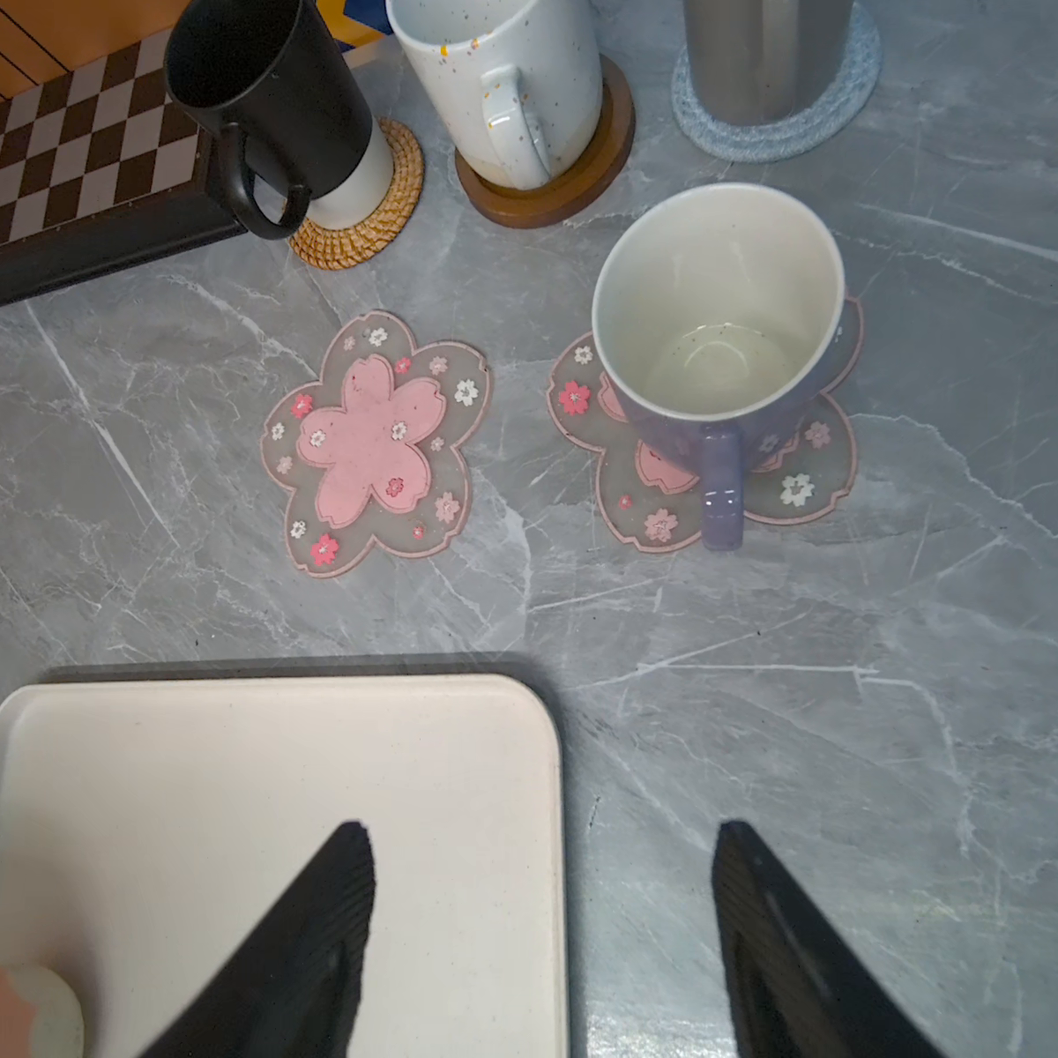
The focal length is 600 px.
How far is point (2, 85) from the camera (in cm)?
49.0
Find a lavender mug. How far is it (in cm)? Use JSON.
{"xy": [716, 306], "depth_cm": 27.8}
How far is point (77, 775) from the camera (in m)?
0.364
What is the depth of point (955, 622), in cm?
24.3
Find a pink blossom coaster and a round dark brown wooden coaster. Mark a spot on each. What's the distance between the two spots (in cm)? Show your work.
Pink blossom coaster: at (363, 435), depth ≈ 35.3 cm
Round dark brown wooden coaster: at (540, 207), depth ≈ 34.0 cm
Gap across the image ≈ 16.0 cm
Depth gap = 35.3 - 34.0 = 1.3 cm
Straight-line distance = √(gap across the image² + depth gap²) = √(16.0² + 1.3²) = 16.1 cm
